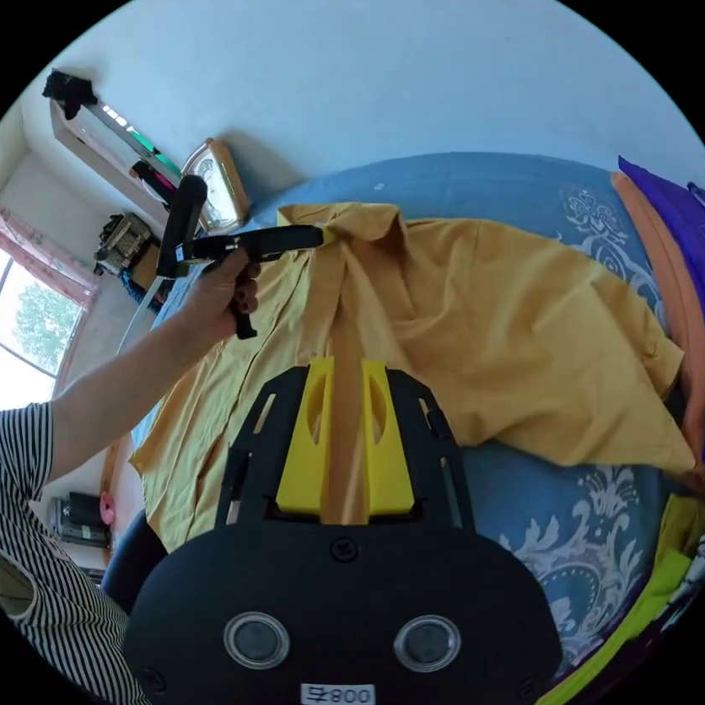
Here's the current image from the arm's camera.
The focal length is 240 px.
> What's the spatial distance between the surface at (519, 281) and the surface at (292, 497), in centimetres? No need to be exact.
That's roughly 29 centimetres.
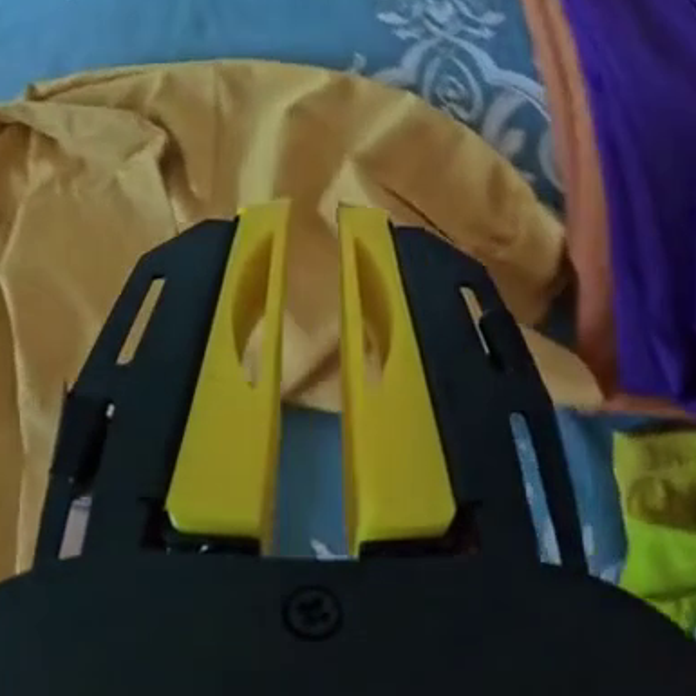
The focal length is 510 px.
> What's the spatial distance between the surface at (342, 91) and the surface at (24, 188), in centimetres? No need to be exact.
That's roughly 30 centimetres.
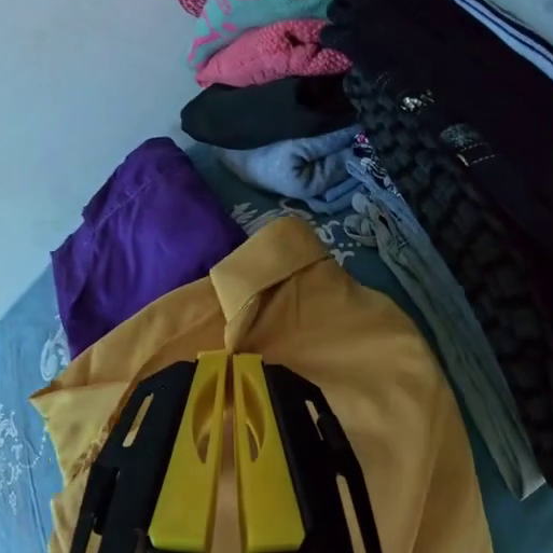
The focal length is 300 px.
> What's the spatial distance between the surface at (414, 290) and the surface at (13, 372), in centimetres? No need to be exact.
That's roughly 89 centimetres.
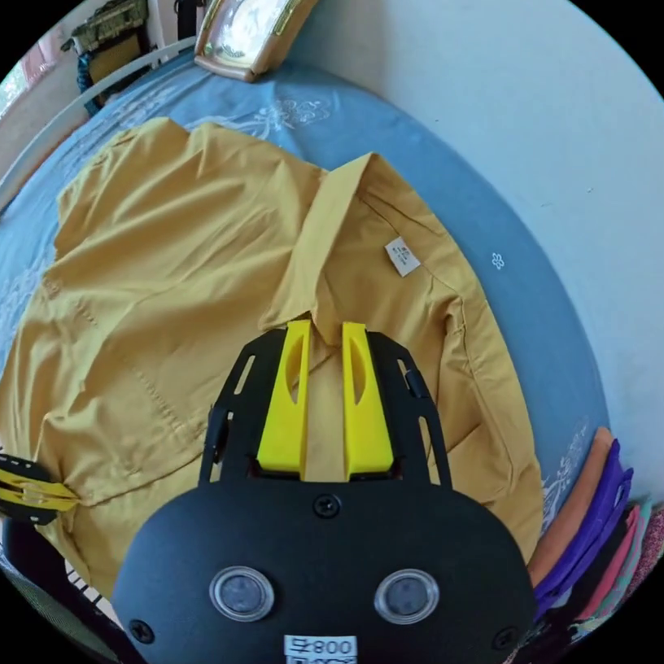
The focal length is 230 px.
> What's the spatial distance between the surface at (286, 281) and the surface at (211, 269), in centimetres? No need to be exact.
That's roughly 8 centimetres.
